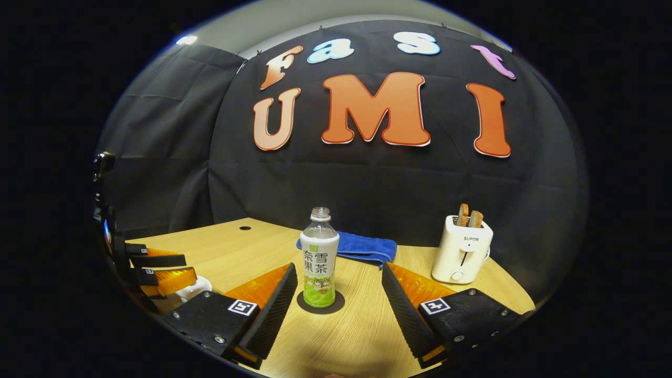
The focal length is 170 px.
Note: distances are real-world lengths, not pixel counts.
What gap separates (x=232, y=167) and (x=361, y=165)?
0.621 meters

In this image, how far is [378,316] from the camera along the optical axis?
20.7 cm

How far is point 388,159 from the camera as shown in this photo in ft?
1.503

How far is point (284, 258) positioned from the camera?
0.405 m

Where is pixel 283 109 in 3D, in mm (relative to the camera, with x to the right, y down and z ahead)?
(-216, -383, 576)

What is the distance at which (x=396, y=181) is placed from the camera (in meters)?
0.462

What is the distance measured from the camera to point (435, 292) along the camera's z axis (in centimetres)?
7.7

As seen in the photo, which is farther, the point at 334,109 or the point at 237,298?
the point at 334,109

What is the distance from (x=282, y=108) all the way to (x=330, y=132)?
0.273 m

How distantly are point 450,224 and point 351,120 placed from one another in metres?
0.433

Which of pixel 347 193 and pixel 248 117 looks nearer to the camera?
pixel 347 193

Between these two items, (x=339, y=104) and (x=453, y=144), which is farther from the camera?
(x=339, y=104)

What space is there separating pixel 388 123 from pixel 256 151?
1.780ft

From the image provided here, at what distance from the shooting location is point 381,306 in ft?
0.766

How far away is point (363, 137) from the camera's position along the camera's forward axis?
0.473 meters

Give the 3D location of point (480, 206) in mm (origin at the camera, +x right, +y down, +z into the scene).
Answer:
(425, 45, 359)

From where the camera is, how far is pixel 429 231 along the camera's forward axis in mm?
453

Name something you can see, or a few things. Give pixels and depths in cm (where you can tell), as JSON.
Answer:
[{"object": "white toaster", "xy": [462, 254], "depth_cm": 24.7}, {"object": "uncapped water bottle", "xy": [320, 262]}, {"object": "dark round coaster", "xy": [322, 311], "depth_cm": 21.2}, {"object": "teacup", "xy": [193, 287]}]
